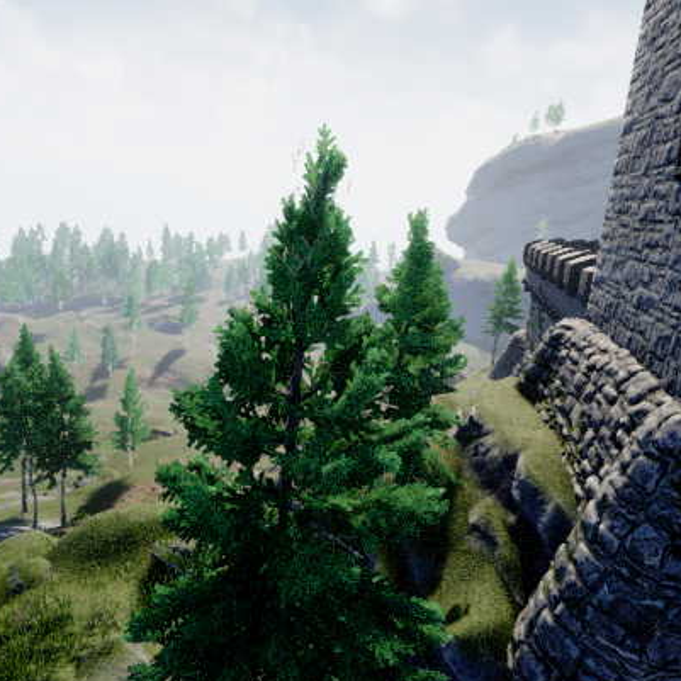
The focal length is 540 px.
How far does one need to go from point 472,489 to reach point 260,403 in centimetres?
1164

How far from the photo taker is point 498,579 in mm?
14857

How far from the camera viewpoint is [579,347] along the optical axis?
711 inches

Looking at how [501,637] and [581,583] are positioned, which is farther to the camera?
[501,637]

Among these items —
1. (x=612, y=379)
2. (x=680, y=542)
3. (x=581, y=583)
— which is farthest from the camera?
(x=612, y=379)

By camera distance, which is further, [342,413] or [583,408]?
[583,408]

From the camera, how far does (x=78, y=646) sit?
13.4 m

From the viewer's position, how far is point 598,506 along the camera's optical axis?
12296 millimetres

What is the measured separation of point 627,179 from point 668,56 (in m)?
3.47

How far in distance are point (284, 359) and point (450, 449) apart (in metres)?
11.7

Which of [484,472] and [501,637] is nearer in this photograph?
[501,637]

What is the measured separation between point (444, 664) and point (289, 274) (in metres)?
10.9

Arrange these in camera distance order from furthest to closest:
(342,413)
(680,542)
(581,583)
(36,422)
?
(36,422), (581,583), (680,542), (342,413)

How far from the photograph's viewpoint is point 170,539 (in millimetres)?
16913

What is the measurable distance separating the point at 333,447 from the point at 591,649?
7.34 m

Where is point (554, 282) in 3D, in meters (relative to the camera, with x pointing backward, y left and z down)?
(-36.28, -13.72, -3.75)

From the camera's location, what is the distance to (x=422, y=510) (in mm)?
8591

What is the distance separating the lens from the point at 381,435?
880cm

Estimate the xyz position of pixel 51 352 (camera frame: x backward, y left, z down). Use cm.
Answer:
(-3664, 2025, 83)

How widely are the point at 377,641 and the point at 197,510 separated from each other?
121 inches

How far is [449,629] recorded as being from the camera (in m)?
13.8

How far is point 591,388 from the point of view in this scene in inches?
626

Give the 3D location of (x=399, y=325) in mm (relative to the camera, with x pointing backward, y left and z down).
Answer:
(-17844, -1867, -500)
